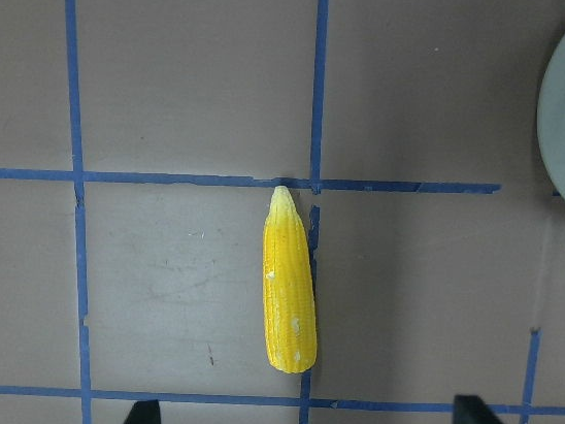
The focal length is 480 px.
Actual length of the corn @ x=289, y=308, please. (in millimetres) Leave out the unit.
181
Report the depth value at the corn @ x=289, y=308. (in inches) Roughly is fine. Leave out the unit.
18
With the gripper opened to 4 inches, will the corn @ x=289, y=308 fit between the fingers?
yep
